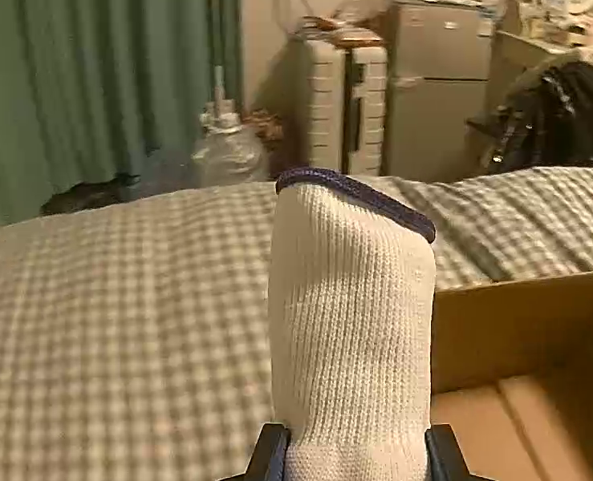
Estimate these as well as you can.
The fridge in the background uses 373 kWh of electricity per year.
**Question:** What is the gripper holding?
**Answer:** A white ribbed knitted item

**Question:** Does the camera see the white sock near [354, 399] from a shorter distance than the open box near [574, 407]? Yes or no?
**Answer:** yes

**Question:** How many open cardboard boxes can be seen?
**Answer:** Just one

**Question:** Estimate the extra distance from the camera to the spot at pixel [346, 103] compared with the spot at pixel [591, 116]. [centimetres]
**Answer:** 64.4cm

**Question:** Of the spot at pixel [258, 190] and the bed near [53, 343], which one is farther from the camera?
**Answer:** the spot at pixel [258, 190]

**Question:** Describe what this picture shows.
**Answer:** A gripper holds up a white ribbed knit item with a dark trim in front of a checked bed and an open cardboard box, with a green curtain, a pale suitcase and a fridge in the background.

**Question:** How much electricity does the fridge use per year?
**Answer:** The fridge uses 373 kWh per year.

